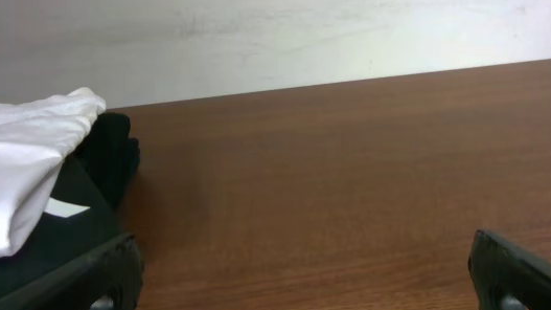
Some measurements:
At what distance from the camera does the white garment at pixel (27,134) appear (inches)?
about 11.8 in
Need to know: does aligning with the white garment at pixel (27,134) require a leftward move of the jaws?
yep
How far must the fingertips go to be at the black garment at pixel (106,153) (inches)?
about 12.9 in
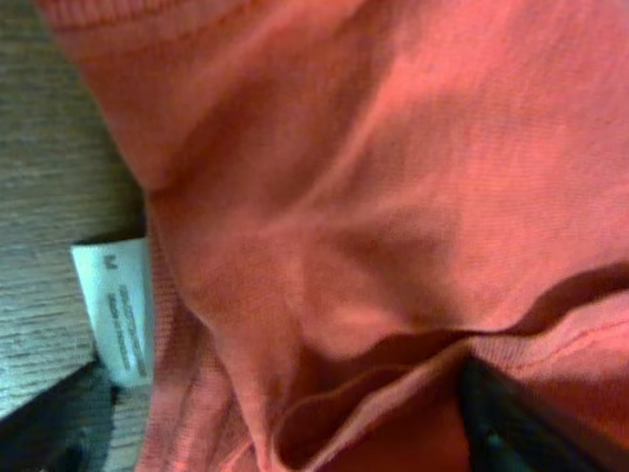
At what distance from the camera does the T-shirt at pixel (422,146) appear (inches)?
about 2.9 in
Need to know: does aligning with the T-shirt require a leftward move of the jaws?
nope
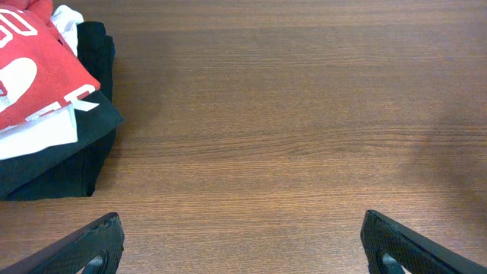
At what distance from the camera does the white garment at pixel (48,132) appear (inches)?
about 10.6 in
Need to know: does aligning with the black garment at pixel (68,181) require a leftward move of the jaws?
yep
